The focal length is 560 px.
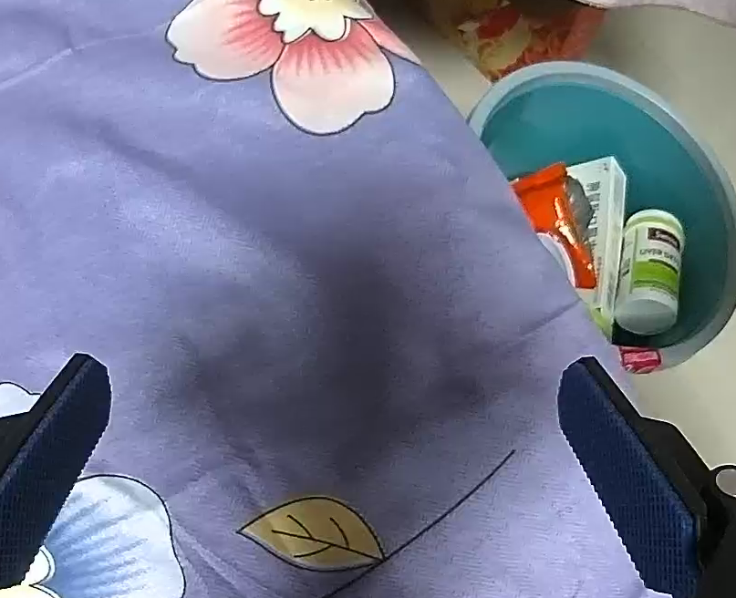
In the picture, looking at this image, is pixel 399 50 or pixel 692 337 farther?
pixel 692 337

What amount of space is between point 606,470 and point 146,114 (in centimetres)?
24.9

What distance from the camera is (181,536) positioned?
0.191m

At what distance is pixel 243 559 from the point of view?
19.1 centimetres

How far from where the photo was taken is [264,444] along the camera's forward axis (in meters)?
0.208

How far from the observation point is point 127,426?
0.202m

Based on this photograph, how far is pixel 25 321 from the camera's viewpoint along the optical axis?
0.209 m

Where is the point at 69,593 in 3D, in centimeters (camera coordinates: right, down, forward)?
(-11.2, 12.1, 17.5)

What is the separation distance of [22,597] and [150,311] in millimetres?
137

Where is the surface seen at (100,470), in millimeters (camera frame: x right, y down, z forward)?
(-102, 71, 194)

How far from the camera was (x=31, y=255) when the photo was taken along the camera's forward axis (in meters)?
0.219

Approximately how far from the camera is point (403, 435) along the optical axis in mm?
214

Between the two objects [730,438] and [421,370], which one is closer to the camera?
[421,370]

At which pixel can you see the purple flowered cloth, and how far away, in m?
[27,163], 0.233 m

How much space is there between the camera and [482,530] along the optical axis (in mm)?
206

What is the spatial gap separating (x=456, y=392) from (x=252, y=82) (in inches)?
6.97

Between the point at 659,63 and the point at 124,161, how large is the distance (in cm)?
119.0

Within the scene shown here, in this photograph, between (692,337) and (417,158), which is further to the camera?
(692,337)
